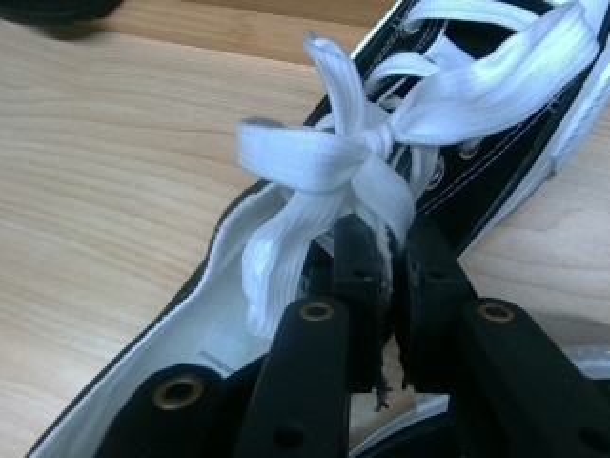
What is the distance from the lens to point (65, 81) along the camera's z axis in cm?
24.6

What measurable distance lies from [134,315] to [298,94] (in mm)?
130

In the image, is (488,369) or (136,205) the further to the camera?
(136,205)

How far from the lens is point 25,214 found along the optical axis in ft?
0.73

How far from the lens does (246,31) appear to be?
22.0 cm

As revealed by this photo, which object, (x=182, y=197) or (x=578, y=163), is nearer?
(x=578, y=163)

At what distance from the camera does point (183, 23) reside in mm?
234

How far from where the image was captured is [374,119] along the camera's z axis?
102 mm

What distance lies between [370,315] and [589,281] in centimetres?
12.5

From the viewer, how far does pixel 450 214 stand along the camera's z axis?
127mm

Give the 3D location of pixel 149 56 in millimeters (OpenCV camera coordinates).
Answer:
(-86, -96, 238)

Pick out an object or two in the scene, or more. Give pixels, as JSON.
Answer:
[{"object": "lace bow", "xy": [357, 157]}]

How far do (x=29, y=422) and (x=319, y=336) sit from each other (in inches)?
7.25

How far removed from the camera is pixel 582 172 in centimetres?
16.6

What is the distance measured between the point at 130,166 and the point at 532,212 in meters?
0.19

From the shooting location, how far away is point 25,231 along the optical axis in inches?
8.68

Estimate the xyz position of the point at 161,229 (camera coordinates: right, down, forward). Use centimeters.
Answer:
(-6.8, 0.0, 20.3)

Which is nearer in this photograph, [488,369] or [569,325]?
[488,369]
